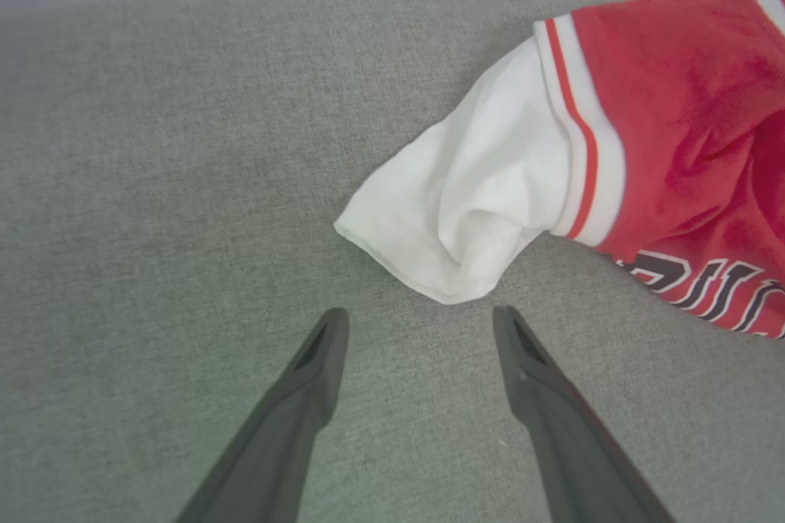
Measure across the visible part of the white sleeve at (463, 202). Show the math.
Physical size ≈ 8.9 cm
Opposite edges: (388, 270), (556, 119)
Apparent size = √((556 − 388)² + (270 − 119)²) = 226 px
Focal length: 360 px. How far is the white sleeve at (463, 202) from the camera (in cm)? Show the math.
Distance = focal length × physical size / apparent size = 360 × 8.9 / 226 = 14.2 cm
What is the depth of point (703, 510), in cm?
18.8
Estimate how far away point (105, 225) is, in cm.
13.8
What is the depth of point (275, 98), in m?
0.155
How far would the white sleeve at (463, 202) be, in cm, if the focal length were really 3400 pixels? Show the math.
Distance = focal length × physical size / apparent size = 3400 × 8.9 / 226 = 133.9 cm
